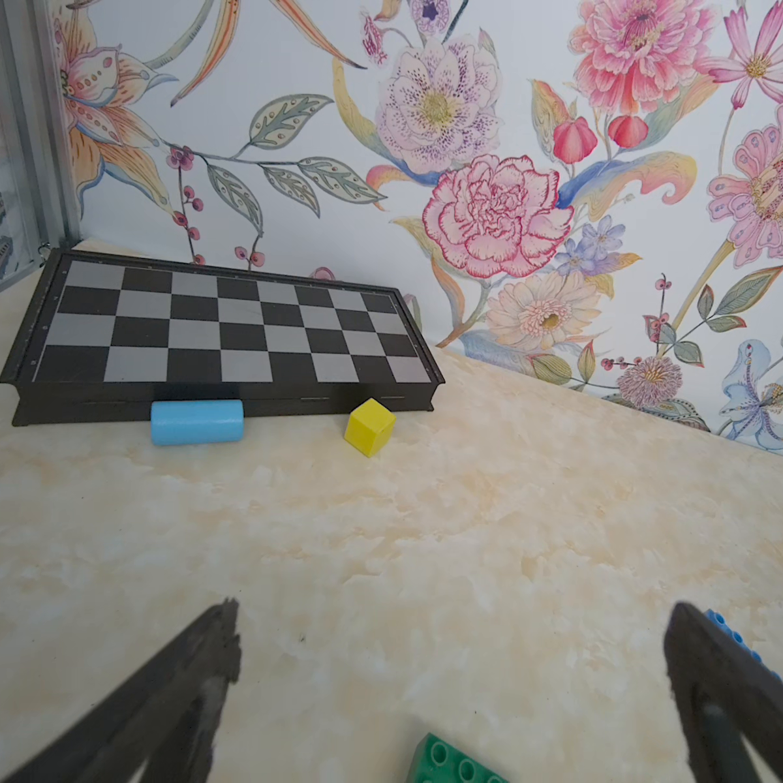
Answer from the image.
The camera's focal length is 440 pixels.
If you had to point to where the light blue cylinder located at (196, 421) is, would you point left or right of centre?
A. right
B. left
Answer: B
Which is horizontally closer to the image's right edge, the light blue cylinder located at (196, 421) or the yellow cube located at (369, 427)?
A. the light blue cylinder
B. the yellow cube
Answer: B
